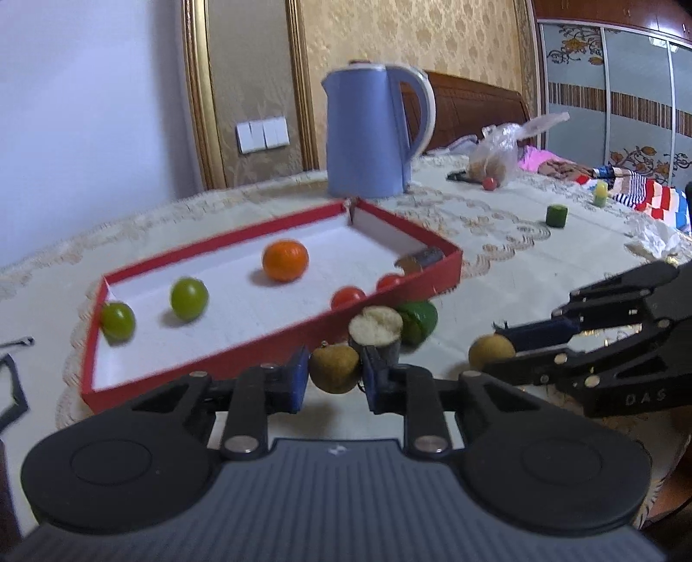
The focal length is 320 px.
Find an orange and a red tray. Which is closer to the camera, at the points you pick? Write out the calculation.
Orange: at (284, 258), depth ~ 29.3 cm
Red tray: at (255, 320), depth ~ 25.6 cm
Depths: 25.6 < 29.3
Answer: red tray
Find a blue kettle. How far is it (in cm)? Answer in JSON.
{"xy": [371, 153], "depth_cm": 49.6}
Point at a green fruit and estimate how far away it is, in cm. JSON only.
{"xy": [188, 293], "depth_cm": 24.5}
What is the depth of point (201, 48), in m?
0.689
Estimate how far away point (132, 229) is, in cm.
51.5
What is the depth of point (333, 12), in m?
0.943
